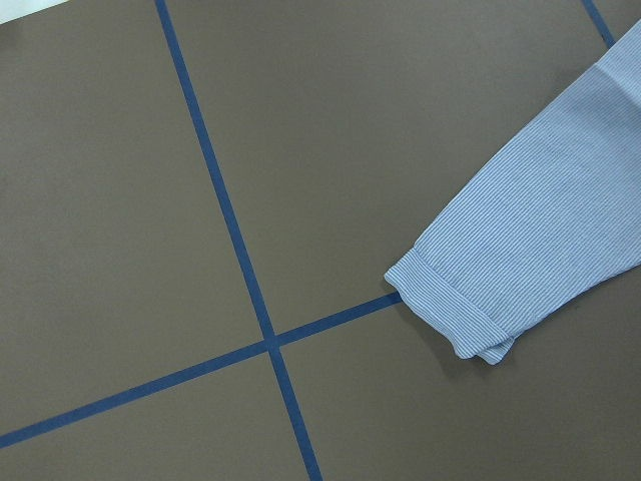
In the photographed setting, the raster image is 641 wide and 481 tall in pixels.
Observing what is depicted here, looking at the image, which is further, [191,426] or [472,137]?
[472,137]

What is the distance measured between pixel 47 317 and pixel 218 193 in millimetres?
187

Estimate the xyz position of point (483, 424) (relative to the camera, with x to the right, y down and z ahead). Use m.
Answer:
(0.134, 0.149, 0.384)

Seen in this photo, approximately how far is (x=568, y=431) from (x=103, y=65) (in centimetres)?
54.1

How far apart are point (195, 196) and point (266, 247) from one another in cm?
8.3

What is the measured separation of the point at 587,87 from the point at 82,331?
1.686 ft

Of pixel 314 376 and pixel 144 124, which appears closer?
pixel 314 376

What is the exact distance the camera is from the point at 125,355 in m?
0.405

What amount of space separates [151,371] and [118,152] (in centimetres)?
20.6

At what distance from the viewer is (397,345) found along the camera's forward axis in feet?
1.311

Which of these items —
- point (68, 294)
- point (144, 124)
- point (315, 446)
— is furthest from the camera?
point (144, 124)

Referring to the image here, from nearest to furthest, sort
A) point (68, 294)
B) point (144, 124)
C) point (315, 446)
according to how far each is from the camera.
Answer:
1. point (315, 446)
2. point (68, 294)
3. point (144, 124)

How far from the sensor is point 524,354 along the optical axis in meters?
0.395

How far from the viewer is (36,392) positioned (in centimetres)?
40.1

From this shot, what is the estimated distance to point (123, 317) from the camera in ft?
1.350

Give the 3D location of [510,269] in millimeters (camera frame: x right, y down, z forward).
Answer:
(165, 22, 406)

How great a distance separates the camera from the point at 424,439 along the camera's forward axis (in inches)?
15.10

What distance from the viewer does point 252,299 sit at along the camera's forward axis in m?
0.411

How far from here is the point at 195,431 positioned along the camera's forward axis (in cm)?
39.0

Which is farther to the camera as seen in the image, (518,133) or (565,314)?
(518,133)

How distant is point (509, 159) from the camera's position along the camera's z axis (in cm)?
42.8

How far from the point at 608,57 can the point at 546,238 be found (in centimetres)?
19.1

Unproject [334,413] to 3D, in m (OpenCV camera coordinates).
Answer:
(0.011, 0.142, 0.390)
